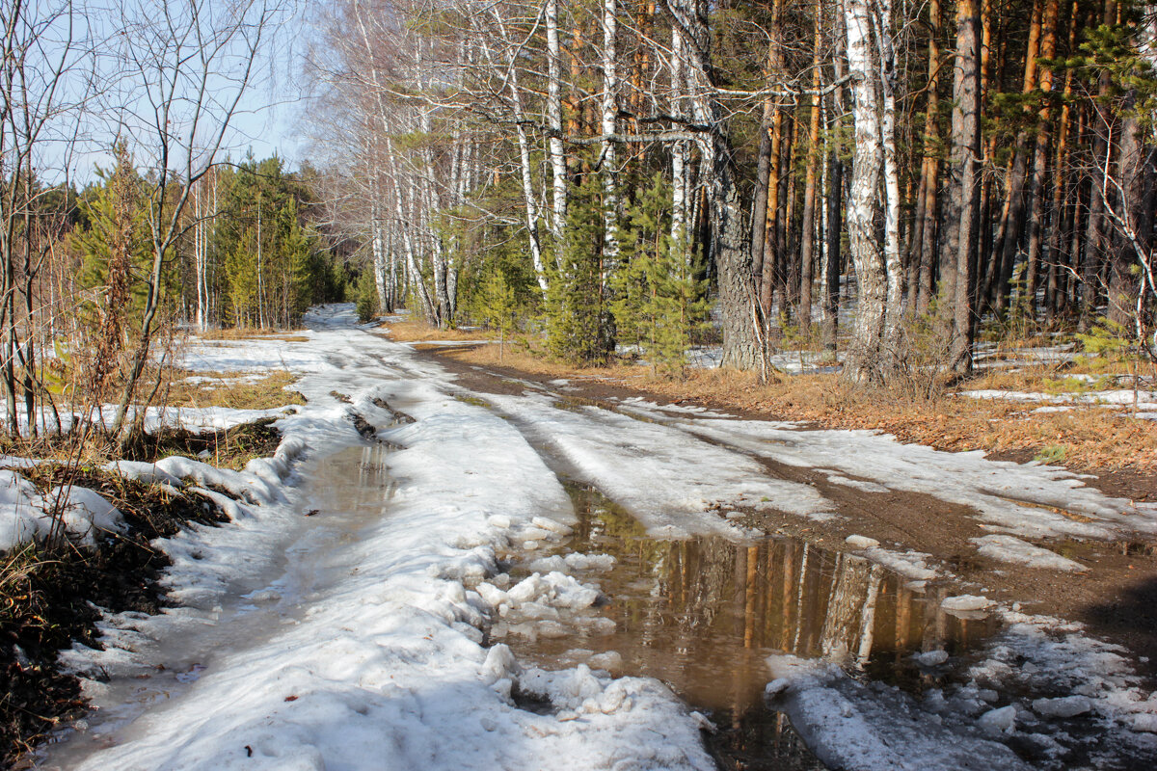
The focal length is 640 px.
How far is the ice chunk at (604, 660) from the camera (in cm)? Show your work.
Opposite edges: (586, 664), (621, 656)
Actual size: about 17.3 cm
Size in the image = sqrt((621 - 586)^2 + (664 - 656)^2) = 36 px
Distance from the camera = focal length * actual size / size in the image = 640 * 17.3 / 36 = 307.6 cm
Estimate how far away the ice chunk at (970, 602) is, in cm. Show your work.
Opposite edges: (940, 602), (994, 602)
Actual size: about 30.1 cm
Size in the image = 994 - 940 = 54 px
Distance from the camera = focal length * actual size / size in the image = 640 * 30.1 / 54 = 356.7 cm
